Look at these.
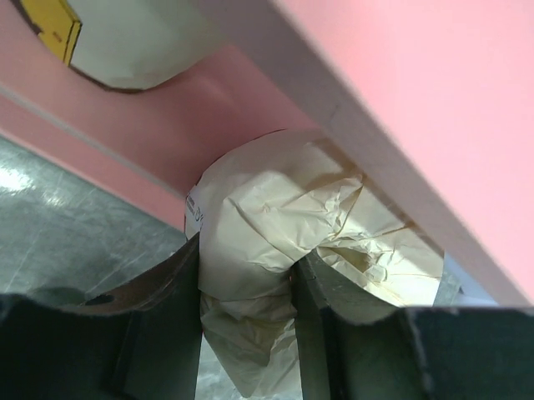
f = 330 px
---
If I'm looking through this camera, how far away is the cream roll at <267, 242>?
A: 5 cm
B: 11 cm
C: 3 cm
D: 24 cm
B
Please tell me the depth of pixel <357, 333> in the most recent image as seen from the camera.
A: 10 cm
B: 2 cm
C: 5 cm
C
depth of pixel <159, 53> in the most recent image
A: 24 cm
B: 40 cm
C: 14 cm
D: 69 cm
C
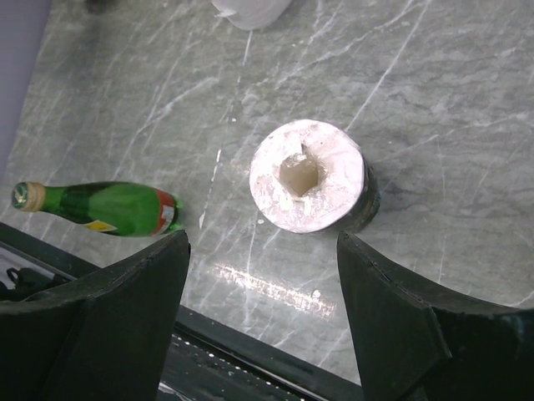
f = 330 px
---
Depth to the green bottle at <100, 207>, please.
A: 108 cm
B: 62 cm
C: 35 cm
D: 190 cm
C
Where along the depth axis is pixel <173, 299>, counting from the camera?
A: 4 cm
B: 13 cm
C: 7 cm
B
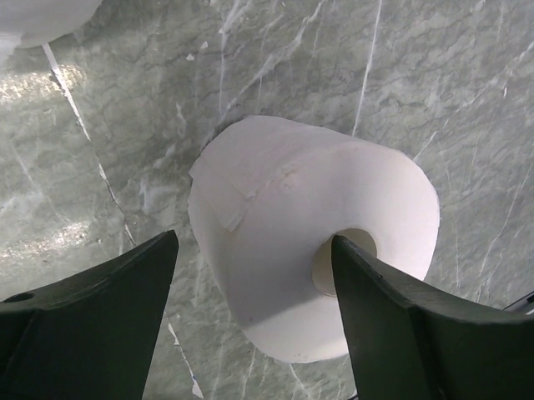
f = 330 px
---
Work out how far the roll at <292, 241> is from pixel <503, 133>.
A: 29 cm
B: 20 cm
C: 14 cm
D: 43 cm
A
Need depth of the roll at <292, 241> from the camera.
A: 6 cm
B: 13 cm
B
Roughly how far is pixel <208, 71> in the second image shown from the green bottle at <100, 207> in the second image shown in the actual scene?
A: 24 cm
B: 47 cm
A
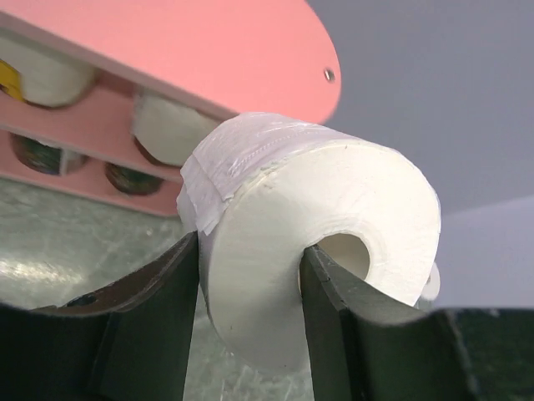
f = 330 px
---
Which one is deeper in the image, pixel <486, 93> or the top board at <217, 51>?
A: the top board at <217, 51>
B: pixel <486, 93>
B
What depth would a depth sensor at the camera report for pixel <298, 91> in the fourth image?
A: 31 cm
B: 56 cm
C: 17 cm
A
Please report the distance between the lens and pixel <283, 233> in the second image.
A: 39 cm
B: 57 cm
A
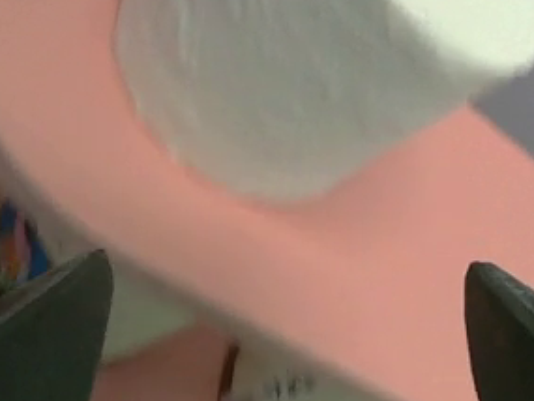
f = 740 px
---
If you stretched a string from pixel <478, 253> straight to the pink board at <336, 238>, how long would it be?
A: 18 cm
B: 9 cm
B
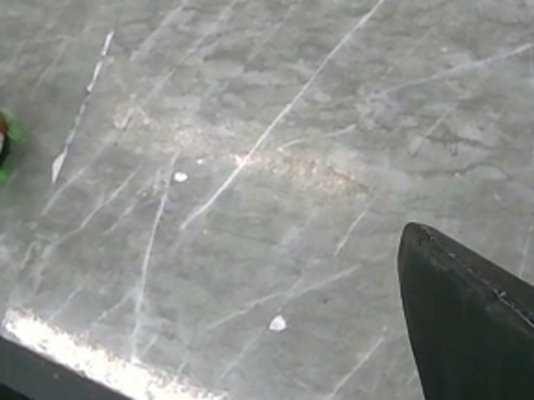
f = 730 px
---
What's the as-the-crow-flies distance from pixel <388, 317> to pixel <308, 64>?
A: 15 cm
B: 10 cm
A
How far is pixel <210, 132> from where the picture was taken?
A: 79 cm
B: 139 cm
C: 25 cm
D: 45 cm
D
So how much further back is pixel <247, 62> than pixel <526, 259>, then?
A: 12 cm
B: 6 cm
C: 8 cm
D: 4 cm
B
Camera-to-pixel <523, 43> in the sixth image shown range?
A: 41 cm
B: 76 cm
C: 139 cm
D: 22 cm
A
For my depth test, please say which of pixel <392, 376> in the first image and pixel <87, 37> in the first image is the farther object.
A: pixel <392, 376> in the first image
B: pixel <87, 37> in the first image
B
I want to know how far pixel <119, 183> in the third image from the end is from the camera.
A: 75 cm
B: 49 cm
B
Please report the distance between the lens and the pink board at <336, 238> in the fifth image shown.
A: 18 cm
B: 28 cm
B
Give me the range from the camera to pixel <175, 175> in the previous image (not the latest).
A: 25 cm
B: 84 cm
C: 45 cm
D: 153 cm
A
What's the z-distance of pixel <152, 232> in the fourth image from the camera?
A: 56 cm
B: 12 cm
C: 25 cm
A
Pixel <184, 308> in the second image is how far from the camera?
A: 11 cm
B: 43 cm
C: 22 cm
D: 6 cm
B
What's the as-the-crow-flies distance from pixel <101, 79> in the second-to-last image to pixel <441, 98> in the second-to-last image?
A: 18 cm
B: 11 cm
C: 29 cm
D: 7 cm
B
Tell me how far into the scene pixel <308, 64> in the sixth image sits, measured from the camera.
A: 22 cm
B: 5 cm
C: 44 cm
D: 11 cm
C
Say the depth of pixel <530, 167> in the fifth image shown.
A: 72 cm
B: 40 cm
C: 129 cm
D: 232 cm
B
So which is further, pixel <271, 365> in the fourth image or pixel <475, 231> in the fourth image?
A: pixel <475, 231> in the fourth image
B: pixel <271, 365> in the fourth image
A
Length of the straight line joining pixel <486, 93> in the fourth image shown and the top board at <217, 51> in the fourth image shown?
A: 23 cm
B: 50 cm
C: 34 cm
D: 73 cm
B
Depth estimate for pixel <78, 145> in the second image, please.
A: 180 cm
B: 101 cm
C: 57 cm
C
